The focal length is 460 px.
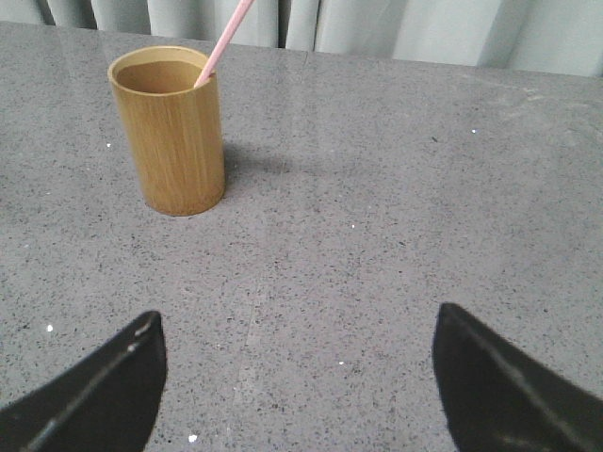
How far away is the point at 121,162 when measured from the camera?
0.483 m

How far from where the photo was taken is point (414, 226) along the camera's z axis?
44.1cm

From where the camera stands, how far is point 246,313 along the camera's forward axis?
0.365 metres

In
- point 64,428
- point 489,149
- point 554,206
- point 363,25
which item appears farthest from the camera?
point 363,25

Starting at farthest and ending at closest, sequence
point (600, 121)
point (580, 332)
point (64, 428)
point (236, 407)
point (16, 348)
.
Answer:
point (600, 121)
point (580, 332)
point (16, 348)
point (236, 407)
point (64, 428)

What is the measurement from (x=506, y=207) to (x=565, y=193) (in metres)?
0.074

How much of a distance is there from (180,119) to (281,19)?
38.5 cm

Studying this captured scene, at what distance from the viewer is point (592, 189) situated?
1.615 feet

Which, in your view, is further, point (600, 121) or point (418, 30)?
point (418, 30)

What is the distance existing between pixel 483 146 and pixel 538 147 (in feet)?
0.211

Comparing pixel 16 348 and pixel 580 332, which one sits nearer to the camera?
pixel 16 348

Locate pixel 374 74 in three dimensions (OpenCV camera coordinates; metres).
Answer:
(0.105, -0.193, 0.640)

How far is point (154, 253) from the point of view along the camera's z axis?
0.402m

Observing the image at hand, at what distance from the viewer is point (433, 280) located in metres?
0.397

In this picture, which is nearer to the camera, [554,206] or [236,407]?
[236,407]

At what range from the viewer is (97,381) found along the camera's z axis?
0.081 meters

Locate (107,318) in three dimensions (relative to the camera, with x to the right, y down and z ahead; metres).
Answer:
(-0.145, 0.079, 0.356)

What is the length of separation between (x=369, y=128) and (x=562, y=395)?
0.497 meters

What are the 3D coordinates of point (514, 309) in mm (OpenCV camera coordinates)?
(176, 77, 381)

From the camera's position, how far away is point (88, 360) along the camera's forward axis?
0.089 meters

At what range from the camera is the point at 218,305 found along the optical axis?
1.207 feet

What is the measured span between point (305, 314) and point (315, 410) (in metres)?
0.074

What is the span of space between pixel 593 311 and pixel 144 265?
1.221 feet
